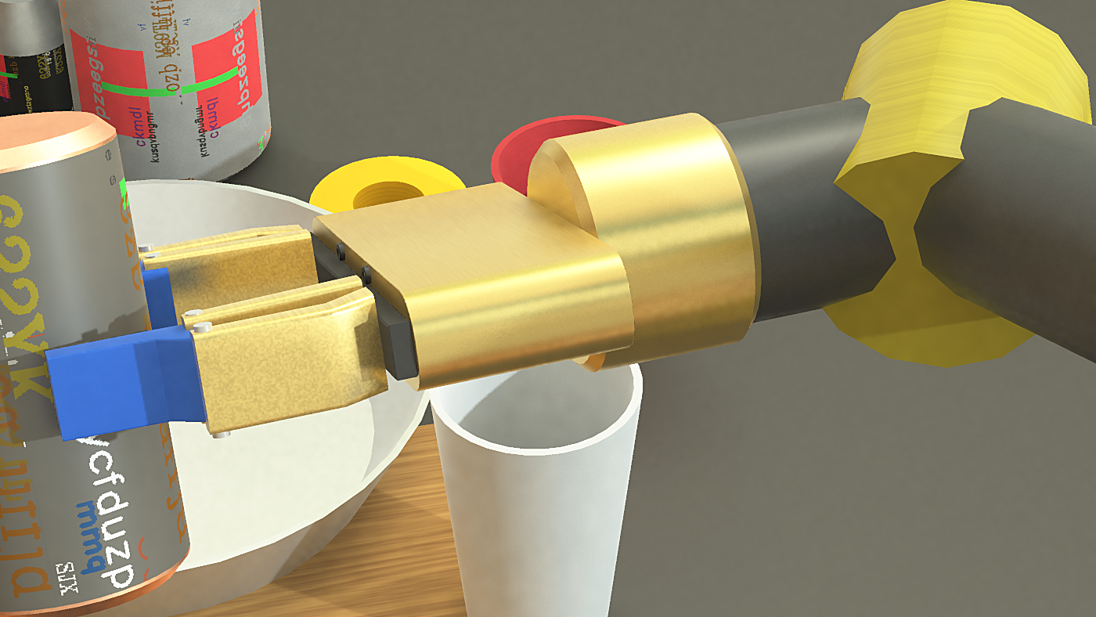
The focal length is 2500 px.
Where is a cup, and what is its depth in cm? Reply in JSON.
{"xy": [538, 499], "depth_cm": 83.7}
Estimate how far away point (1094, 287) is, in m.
0.598
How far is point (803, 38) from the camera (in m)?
1.230
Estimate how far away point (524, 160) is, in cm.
102.8
